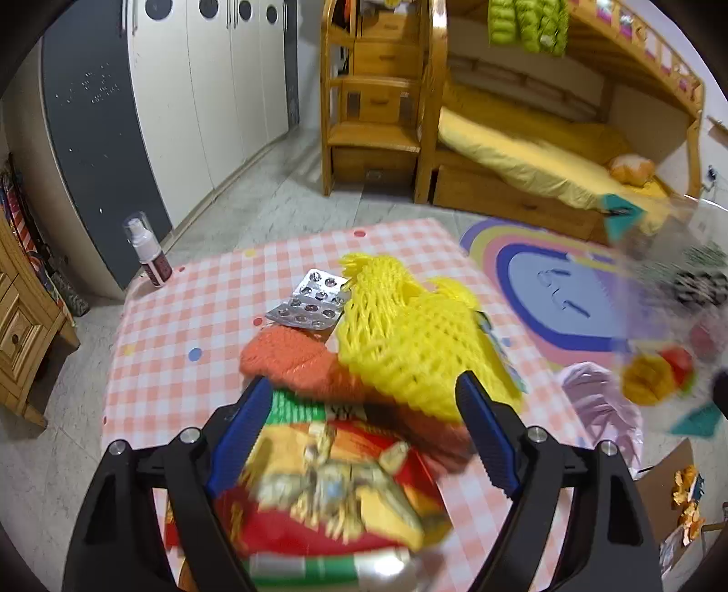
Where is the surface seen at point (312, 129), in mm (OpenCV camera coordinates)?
(-461, -1612, 2140)

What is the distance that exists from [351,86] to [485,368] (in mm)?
1493

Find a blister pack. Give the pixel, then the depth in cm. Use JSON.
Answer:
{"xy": [314, 303], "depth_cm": 26.7}

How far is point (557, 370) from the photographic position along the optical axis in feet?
2.244

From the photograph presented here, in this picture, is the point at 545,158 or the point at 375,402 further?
the point at 545,158

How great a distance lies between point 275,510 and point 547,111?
9.784 ft

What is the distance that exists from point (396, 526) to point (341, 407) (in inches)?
3.32

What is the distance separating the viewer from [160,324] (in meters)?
0.250

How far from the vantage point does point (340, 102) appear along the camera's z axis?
1.166m

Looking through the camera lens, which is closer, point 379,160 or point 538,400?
point 538,400

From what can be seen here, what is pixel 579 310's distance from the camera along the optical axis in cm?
84.2

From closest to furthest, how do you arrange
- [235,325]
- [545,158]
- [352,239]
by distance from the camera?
[235,325] < [352,239] < [545,158]

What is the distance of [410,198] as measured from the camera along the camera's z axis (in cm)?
126.7

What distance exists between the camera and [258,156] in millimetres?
1611

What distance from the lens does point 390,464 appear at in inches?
5.28

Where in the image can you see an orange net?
[291,360]

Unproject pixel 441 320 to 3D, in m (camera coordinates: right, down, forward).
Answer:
(0.049, 0.008, 0.174)

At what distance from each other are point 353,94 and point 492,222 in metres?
0.949

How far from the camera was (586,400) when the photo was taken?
42.0 centimetres

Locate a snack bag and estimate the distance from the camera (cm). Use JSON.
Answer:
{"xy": [328, 483], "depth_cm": 11.9}
